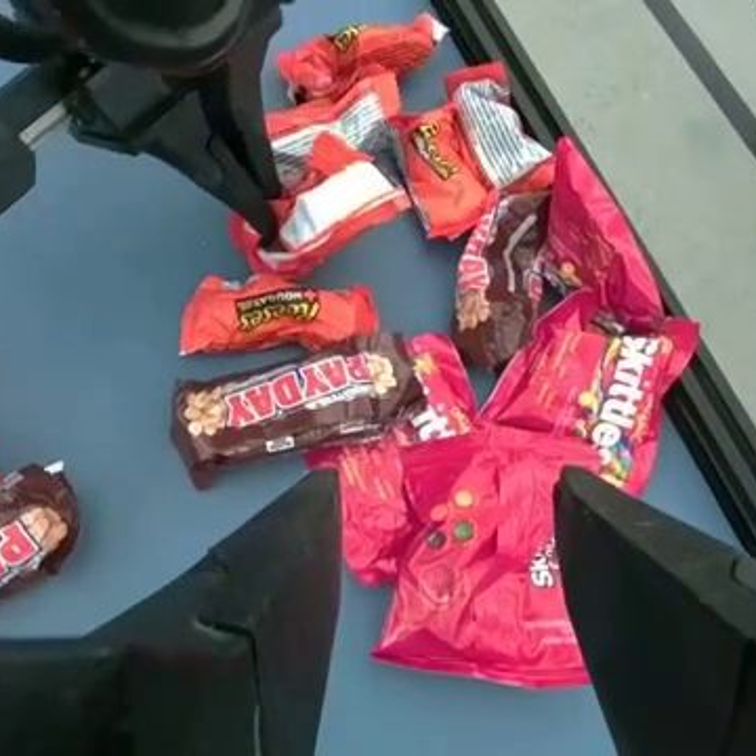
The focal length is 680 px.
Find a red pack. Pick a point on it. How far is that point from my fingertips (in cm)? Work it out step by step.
Where the fingertips would meet: pixel (450, 498), depth ~ 10.9 cm
Red pack: pixel (475, 626), depth ~ 22.6 cm
Ahead = object depth - fingertip depth = 22.6 - 10.9 = 11.7 cm
Right of the fingertips ~ 2.0 cm
Down from the fingertips ~ 6.3 cm
Distance = sqrt(ahead**2 + right**2 + down**2) = sqrt(11.7**2 + 2.0**2 + 6.3**2) = 13.4 cm
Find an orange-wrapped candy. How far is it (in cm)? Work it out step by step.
Position in the image: (261, 313)
Opposite edges: (184, 316), (375, 309)
Apparent size = sqrt((375 - 184)**2 + (316 - 309)**2) = 191 px
Real size ~ 7.5 cm
Depth = focal length * real size / apparent size = 680 * 7.5 / 191 = 26.7 cm
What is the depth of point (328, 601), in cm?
9.4
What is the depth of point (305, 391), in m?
0.247
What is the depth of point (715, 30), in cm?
164.7
